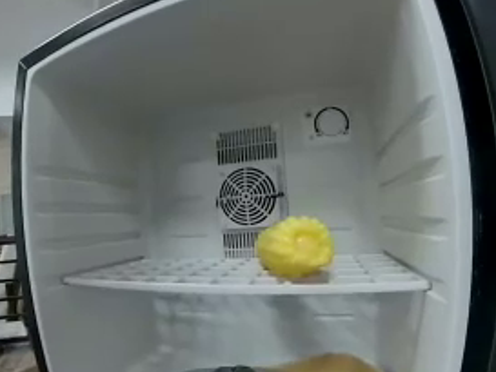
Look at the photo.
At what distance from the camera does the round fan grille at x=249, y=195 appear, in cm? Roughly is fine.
Somewhere near 39 cm.
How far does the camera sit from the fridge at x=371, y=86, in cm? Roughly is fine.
Roughly 30 cm from the viewpoint.
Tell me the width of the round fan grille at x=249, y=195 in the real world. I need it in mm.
It's about 82 mm across.
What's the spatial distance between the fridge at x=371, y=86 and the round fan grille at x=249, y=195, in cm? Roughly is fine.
It's about 21 cm.
